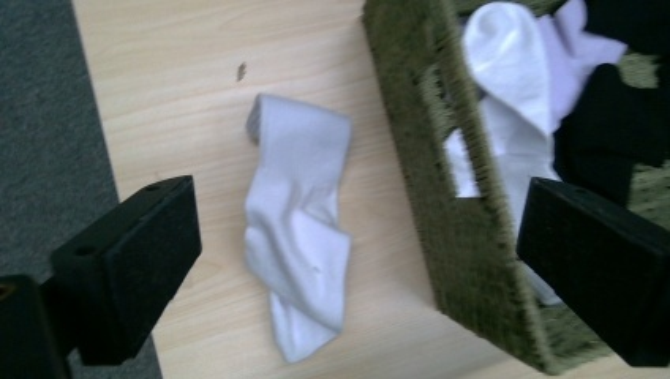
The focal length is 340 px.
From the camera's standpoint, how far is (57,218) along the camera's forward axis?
827mm

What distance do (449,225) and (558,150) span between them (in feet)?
0.45

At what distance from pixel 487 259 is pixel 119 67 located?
0.964ft

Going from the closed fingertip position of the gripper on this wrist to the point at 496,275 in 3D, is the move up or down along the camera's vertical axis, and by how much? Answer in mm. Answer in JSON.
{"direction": "down", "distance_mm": 43}

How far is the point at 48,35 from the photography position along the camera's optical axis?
85.9 centimetres

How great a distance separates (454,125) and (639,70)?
0.617 feet

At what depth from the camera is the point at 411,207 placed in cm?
27.8

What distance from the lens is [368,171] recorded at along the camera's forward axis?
279 millimetres

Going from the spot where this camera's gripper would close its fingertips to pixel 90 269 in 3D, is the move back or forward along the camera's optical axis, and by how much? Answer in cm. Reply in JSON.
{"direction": "back", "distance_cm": 5.5}

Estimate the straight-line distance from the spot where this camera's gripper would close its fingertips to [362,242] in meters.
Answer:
0.17

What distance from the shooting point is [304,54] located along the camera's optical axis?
28.1 cm

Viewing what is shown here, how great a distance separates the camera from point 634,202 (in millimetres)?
298

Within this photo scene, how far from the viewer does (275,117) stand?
0.23m

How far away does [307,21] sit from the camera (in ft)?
0.93

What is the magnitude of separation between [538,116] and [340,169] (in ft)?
0.48

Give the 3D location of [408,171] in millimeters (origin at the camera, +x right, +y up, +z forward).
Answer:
(57, 14, 268)

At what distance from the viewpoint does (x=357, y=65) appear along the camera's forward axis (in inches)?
11.21

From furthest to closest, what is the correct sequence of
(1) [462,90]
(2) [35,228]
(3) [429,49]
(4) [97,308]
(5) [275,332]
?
(2) [35,228]
(5) [275,332]
(3) [429,49]
(1) [462,90]
(4) [97,308]

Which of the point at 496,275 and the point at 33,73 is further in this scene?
the point at 33,73

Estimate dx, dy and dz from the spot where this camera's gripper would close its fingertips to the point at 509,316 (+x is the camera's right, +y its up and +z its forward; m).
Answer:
(0.080, -0.064, 0.064)

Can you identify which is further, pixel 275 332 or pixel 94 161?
pixel 94 161

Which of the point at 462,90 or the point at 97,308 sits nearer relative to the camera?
the point at 97,308

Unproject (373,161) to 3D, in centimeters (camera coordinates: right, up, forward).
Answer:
(3.1, 2.3, 28.0)

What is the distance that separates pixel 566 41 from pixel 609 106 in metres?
0.07

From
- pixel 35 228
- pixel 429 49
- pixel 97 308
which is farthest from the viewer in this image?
pixel 35 228

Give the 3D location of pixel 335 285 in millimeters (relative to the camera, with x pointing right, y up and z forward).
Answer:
(0, -65, 235)

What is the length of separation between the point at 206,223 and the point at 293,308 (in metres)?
0.09
